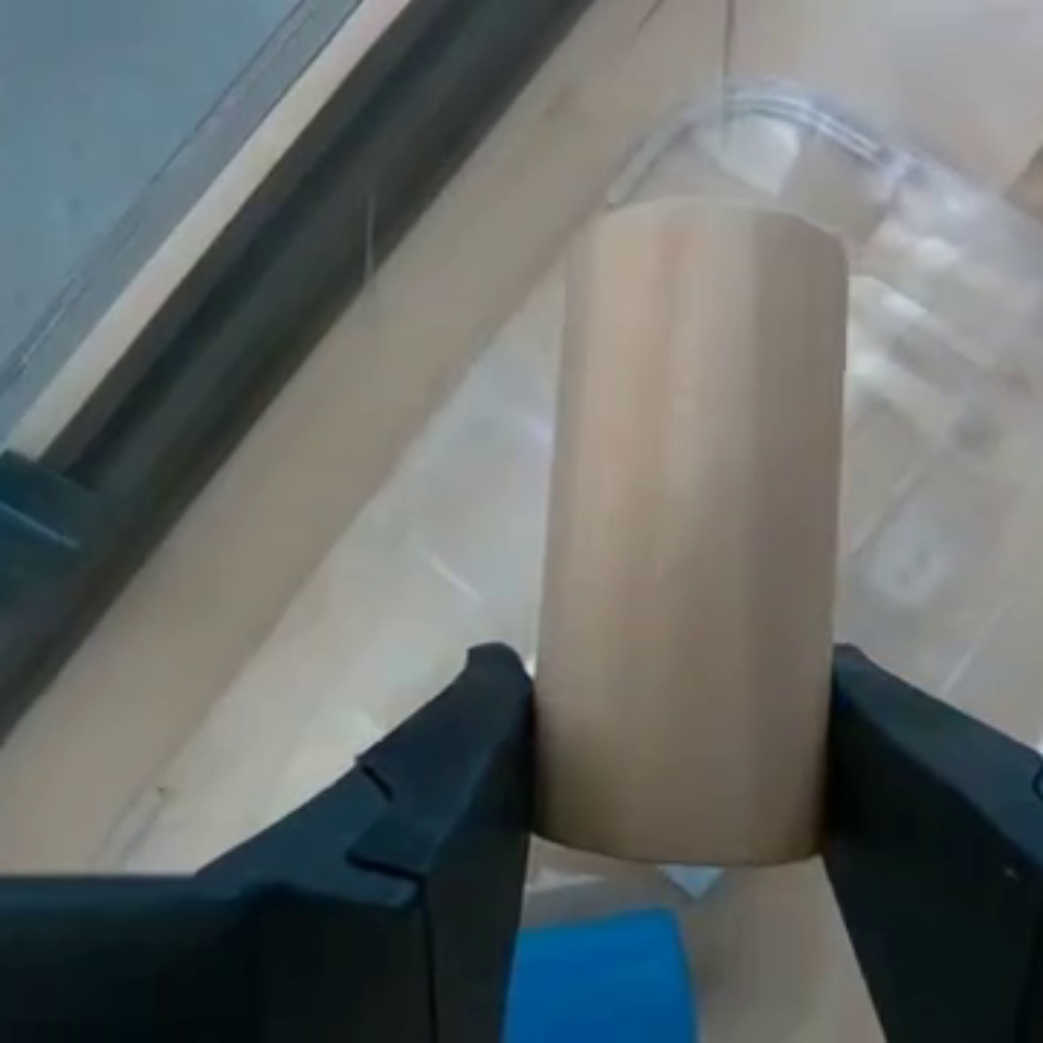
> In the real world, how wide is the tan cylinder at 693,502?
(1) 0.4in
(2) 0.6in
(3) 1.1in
3
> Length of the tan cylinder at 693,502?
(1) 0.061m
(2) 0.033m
1
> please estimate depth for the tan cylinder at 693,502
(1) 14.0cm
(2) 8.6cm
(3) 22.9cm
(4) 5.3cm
2
